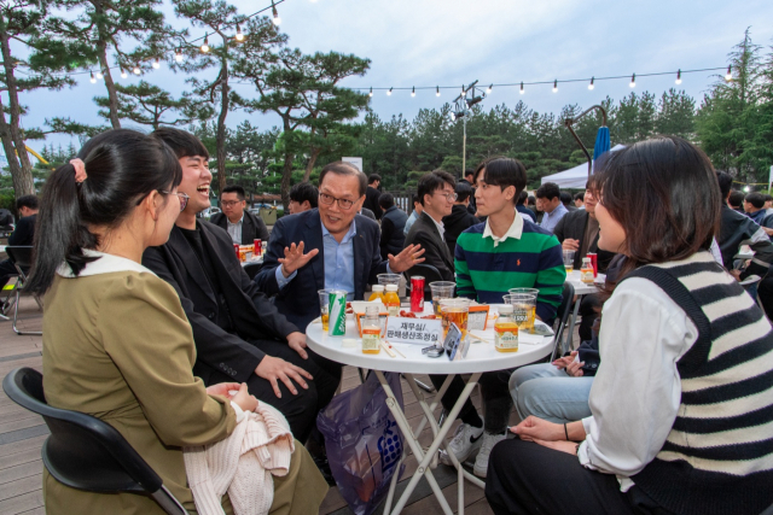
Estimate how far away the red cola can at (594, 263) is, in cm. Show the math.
Edges: (593, 252), (594, 277)
True size ≈ 19.8 cm
Apparent size = √((594 - 593)² + (277 - 252)²) = 25 px
Focal length ≈ 440 px
Depth = focal length · true size / apparent size = 440 · 19.8 / 25 = 348.5 cm
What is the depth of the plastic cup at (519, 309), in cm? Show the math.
Edges: (520, 292), (520, 330)
True size ≈ 15.3 cm
Apparent size = 330 - 292 = 38 px
Depth = focal length · true size / apparent size = 440 · 15.3 / 38 = 177.2 cm
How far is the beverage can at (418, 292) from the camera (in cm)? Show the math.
Edges: (417, 275), (417, 313)
True size ≈ 18.0 cm
Apparent size = 313 - 275 = 38 px
Depth = focal length · true size / apparent size = 440 · 18.0 / 38 = 208.4 cm
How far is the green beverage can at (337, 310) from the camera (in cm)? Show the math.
Edges: (338, 289), (336, 335)
True size ≈ 18.4 cm
Apparent size = √((338 - 336)² + (335 - 289)²) = 46 px
Depth = focal length · true size / apparent size = 440 · 18.4 / 46 = 176.0 cm
